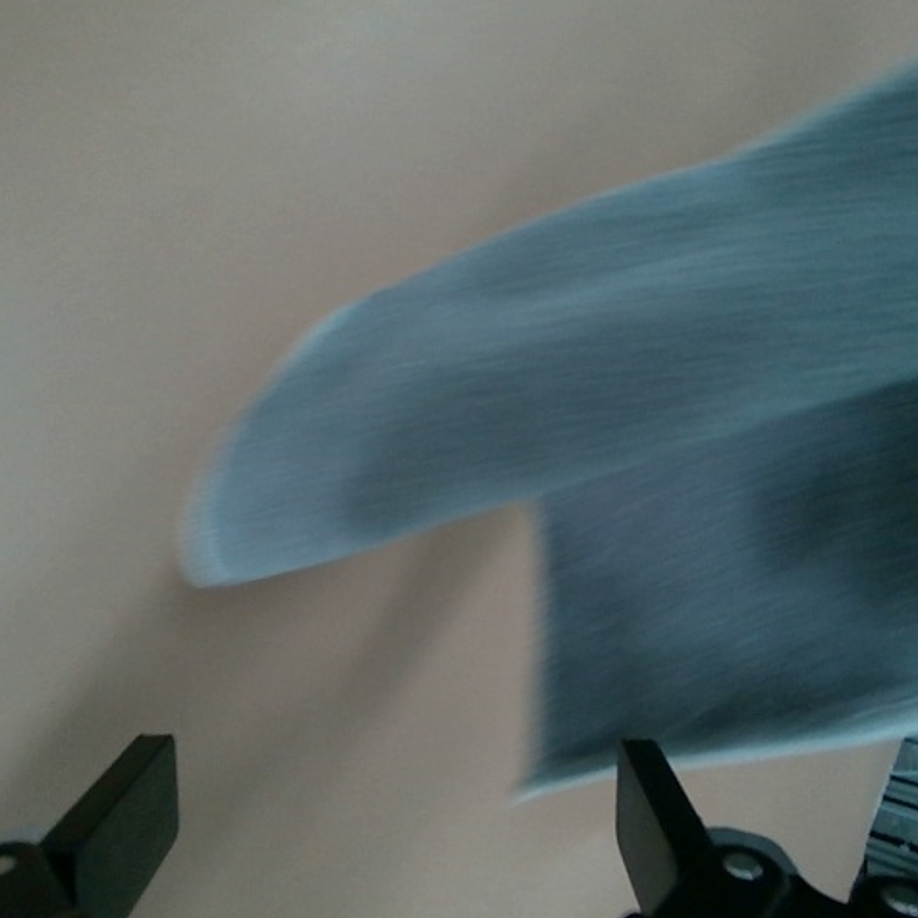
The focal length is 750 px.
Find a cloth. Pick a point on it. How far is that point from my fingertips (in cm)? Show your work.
Where the fingertips would meet: at (400, 754), depth ≈ 16.4 cm
Cloth: at (760, 371), depth ≈ 24.8 cm
Forward = object depth − fingertip depth = 24.8 − 16.4 = 8.4 cm
Right of the fingertips ≈ 11.5 cm
Down from the fingertips ≈ -9.6 cm
Distance = √(forward² + right² + down²) = √(8.4² + 11.5² + (-9.6)²) = 17.2 cm
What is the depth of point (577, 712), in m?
0.238
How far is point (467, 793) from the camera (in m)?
0.499
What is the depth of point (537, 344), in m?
0.264
